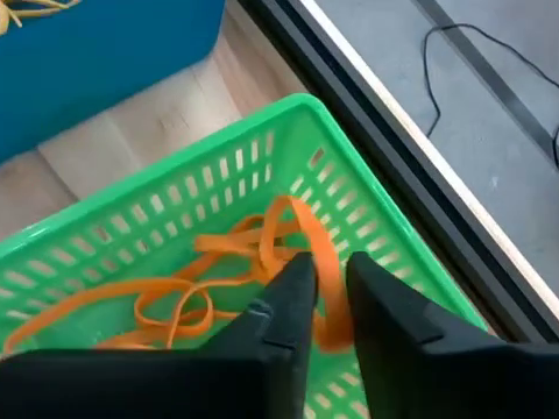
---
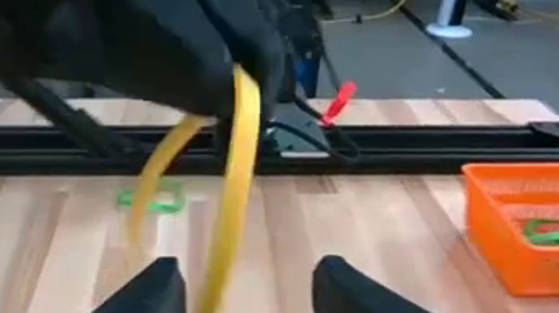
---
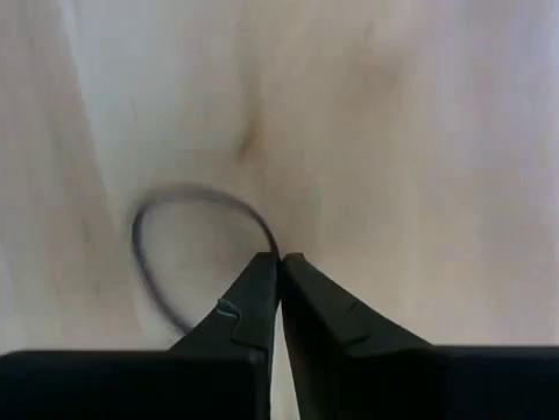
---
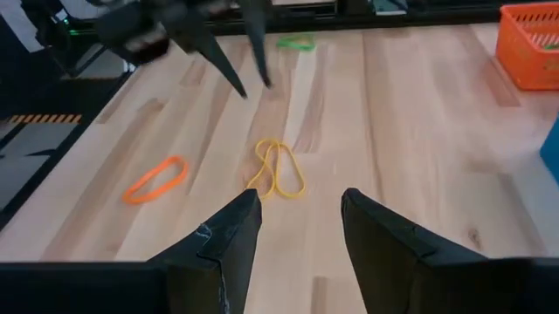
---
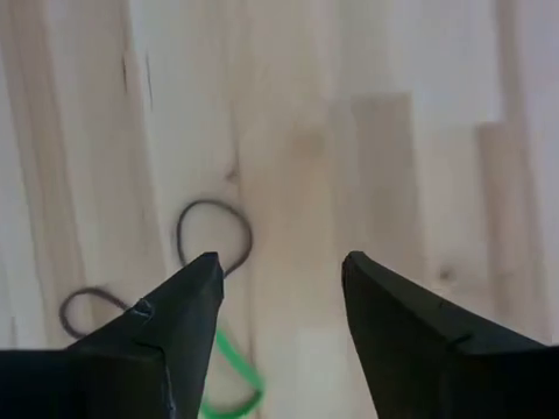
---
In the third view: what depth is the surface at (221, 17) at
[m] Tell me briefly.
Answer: 0.099 m from the camera.
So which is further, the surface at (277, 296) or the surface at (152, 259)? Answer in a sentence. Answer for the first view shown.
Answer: The surface at (152, 259) is more distant.
